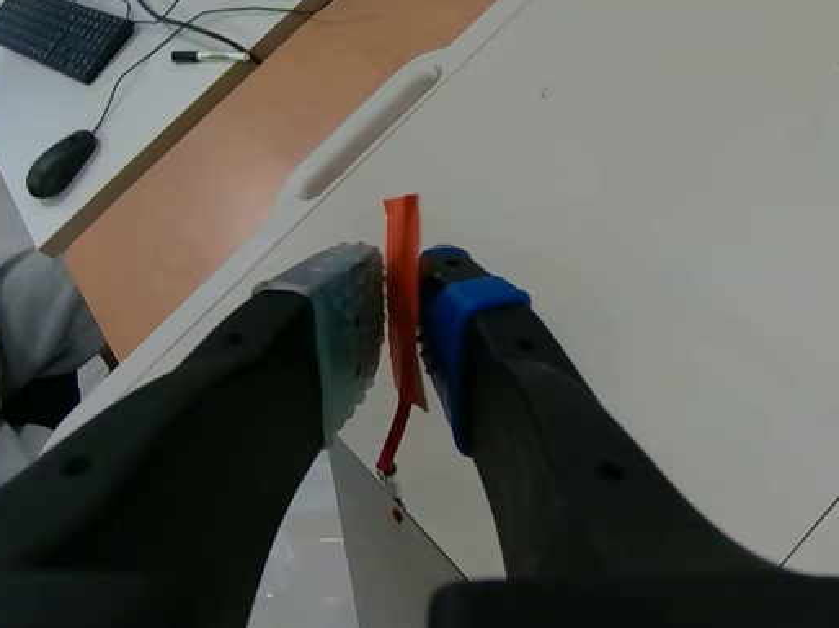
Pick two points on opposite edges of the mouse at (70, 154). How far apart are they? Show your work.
Physical size ≈ 10.7 cm
Edge pixels: (31, 194), (92, 133)
Apparent size = √((92 - 31)² + (194 - 133)²) = 86 px
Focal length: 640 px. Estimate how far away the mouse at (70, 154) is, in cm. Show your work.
Distance = focal length × physical size / apparent size = 640 × 10.7 / 86 = 79.6 cm
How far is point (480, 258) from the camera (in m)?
0.284
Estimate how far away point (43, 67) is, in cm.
99.1
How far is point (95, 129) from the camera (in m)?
0.850
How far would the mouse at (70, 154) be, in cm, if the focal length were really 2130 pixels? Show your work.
Distance = focal length × physical size / apparent size = 2130 × 10.7 / 86 = 265.0 cm
